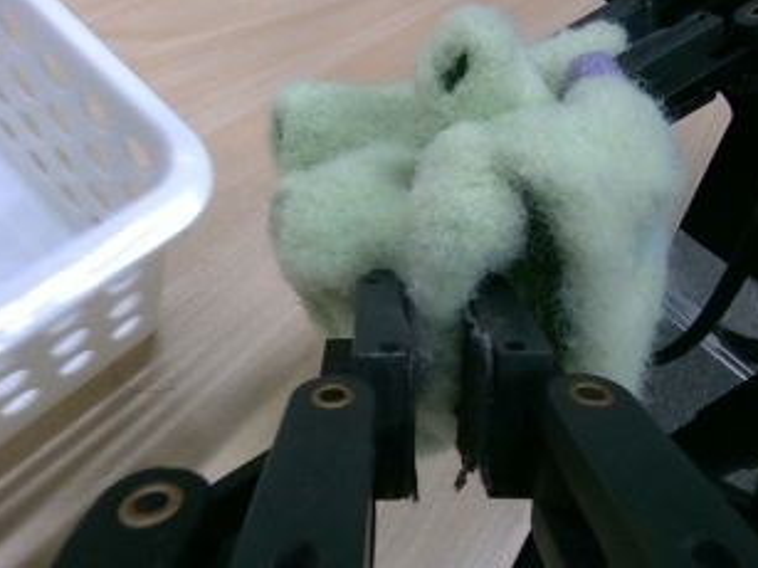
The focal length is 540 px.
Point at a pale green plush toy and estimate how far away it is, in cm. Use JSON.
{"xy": [485, 154], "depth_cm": 8.4}
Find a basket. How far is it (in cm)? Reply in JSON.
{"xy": [38, 169], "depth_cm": 16.2}
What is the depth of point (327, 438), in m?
0.060
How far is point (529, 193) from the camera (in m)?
0.083
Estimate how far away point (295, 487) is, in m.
0.053
